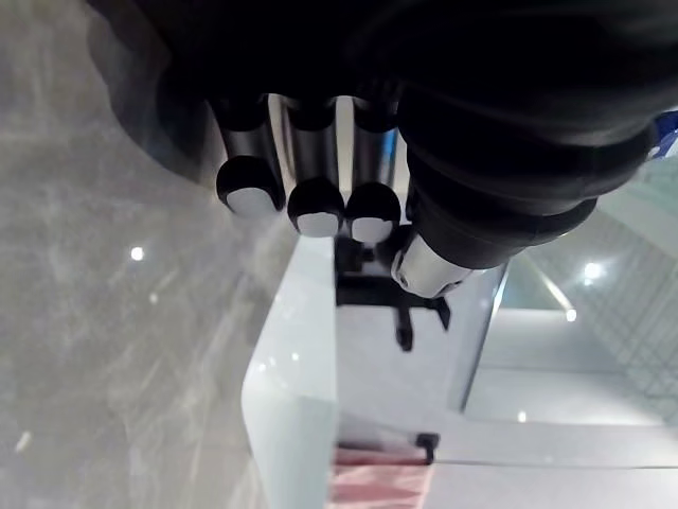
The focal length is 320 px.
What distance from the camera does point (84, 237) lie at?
61 mm

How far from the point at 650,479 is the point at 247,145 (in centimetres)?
132.8

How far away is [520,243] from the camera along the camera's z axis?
0.066m

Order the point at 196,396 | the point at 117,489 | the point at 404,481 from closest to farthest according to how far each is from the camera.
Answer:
the point at 117,489 < the point at 196,396 < the point at 404,481

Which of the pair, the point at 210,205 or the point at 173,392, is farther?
the point at 210,205

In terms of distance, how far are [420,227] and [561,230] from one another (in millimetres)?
31

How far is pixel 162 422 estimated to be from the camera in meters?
0.080

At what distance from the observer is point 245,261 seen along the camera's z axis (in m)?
0.140

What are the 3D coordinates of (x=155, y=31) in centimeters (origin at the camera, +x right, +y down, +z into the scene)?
(-3.8, -4.6, 6.2)

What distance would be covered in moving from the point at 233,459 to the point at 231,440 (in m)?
0.013

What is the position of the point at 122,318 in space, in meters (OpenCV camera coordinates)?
(-0.059, 0.014, 0.084)

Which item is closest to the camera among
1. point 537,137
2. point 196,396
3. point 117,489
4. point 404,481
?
point 537,137

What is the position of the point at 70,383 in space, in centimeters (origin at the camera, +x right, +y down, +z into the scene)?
(-4.6, 2.0, 5.2)

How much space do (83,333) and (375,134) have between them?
88 millimetres

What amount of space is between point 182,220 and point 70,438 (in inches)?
2.24

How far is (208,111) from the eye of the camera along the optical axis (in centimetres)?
9.2

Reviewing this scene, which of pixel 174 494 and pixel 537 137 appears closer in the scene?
pixel 537 137

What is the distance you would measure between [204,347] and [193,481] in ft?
0.131

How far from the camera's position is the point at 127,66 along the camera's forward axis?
0.062 meters

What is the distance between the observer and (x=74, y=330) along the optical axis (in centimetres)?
6.8

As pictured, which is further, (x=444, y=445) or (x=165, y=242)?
(x=444, y=445)

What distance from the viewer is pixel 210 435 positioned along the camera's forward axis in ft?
0.335

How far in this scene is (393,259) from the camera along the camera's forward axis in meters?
0.116
